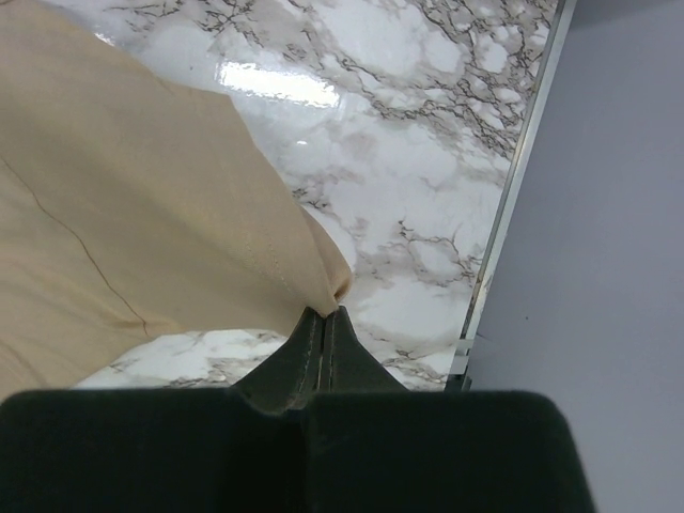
(1) Identify the one closer to the camera: the point at (317, 368) or the point at (251, 152).
Solution: the point at (317, 368)
(2) Identify the one closer to the camera: the point at (204, 278) or the point at (260, 372).
Solution: the point at (260, 372)
(3) Identify the one closer to the camera: the point at (18, 338) or the point at (612, 57).
Solution: the point at (18, 338)
(4) Say the depth of the point at (353, 171).
Solution: 12.6in
(5) Distance, the point at (317, 368) to the point at (353, 171)?
Solution: 9.7in
